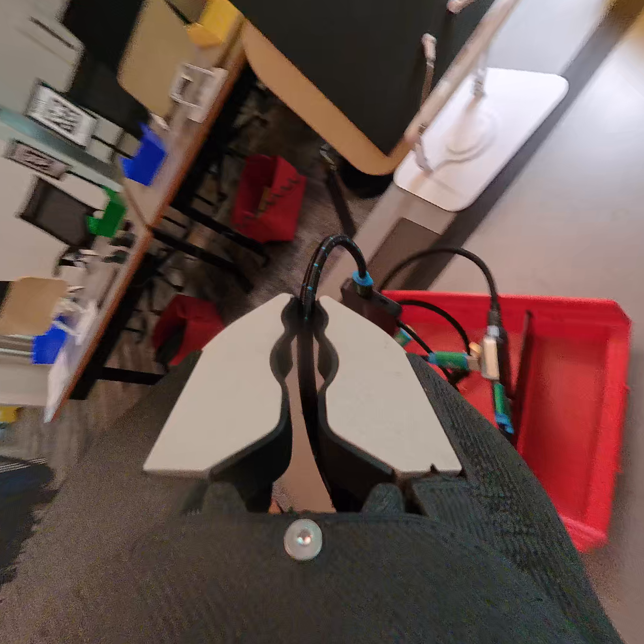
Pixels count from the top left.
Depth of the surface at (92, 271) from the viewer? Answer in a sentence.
I'd say 182.0 centimeters.
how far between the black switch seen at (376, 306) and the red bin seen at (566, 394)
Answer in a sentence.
The distance is about 29.3 centimeters.
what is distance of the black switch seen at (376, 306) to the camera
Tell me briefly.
23.7 centimeters or so.
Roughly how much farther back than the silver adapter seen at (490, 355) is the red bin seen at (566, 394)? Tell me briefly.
Just about 8.9 centimeters.
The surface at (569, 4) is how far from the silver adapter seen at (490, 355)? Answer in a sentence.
It comes to 58.6 centimeters.
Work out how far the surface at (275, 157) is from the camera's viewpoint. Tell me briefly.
Looks like 175.7 centimeters.
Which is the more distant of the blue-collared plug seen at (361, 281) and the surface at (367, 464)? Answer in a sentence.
The blue-collared plug seen at (361, 281) lies farther out.
